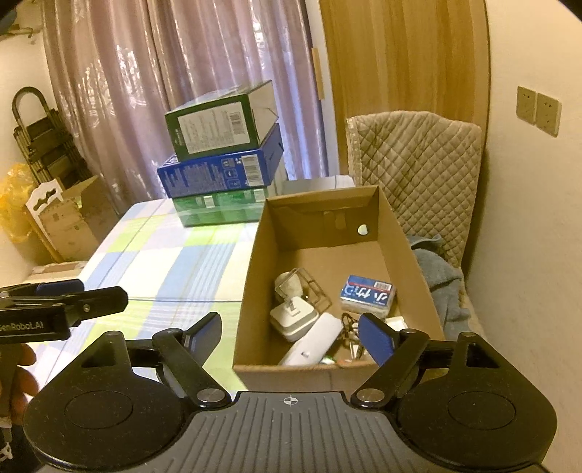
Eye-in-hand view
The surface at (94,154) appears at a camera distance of 157.0 cm.
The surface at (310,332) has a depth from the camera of 37.7 cm.
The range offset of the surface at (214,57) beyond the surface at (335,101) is 55.0 cm.
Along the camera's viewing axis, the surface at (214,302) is 49.3 cm out.
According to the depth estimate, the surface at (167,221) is 75.7 cm from the camera.
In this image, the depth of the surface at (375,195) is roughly 47.3 cm.
